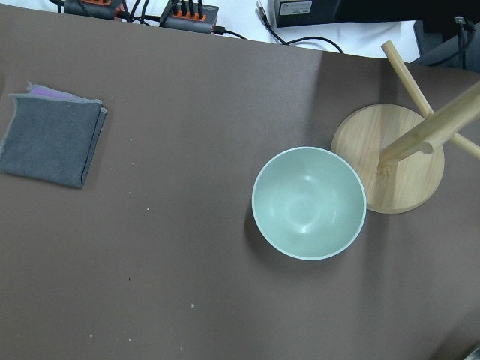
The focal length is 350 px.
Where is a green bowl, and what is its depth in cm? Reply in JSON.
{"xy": [309, 200], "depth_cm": 45.0}
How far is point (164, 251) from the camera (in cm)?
45.4
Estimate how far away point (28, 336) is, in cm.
43.7
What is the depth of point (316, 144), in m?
0.48
